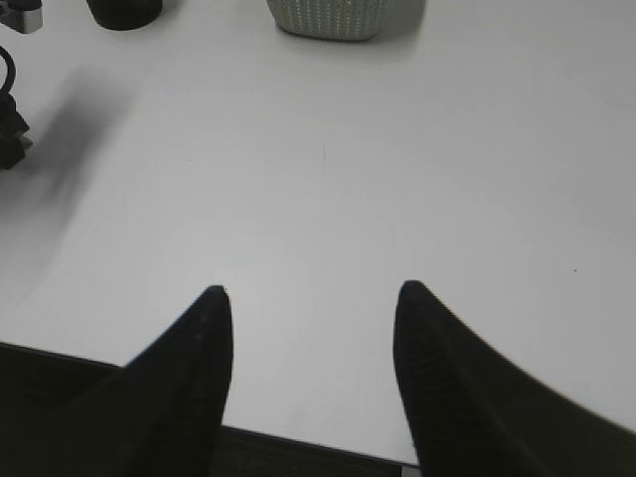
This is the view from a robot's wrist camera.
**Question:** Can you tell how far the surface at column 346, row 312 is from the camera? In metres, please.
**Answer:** 0.356 metres

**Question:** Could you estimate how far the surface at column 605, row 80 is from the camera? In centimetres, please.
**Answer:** 48.1 centimetres

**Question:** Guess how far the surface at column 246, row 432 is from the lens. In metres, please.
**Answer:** 0.315 metres

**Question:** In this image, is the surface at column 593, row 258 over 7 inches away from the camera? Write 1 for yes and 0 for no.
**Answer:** 1

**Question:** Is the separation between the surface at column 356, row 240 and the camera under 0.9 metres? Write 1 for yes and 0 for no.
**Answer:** 1

